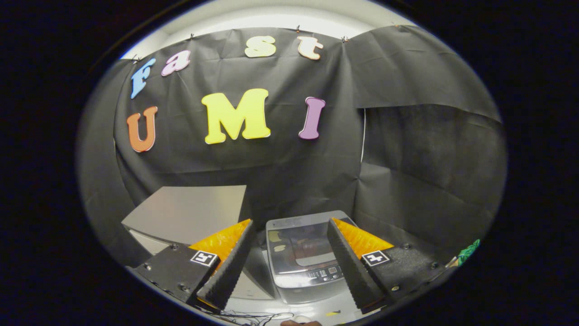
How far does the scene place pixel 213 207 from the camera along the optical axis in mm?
318

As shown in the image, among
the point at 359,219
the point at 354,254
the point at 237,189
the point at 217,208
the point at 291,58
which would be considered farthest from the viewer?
the point at 359,219

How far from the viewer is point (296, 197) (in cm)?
91.1

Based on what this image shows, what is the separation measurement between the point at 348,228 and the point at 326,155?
762mm

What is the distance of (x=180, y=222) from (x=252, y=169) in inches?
21.14

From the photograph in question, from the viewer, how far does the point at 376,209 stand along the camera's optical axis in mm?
763

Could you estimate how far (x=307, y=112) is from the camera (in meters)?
0.73

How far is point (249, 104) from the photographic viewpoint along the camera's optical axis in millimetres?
620

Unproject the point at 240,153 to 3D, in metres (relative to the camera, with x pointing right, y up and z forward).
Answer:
(-0.269, 0.068, 0.702)

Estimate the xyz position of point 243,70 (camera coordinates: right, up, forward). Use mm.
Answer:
(-251, 539, 539)

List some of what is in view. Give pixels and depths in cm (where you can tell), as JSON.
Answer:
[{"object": "flat grey panel", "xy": [190, 212], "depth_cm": 28.1}, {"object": "control panel", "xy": [326, 273]}, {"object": "small square marker tag", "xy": [204, 258], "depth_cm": 5.9}, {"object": "washing machine", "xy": [307, 253]}]

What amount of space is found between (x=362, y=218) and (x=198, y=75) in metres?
1.39

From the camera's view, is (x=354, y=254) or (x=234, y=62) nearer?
(x=354, y=254)

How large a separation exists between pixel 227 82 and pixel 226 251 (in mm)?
755

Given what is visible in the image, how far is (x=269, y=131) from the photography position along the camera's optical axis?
0.70 m

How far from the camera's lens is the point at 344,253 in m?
0.09

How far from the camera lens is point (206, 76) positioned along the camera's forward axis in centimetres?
48.5

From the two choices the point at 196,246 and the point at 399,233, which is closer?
the point at 196,246
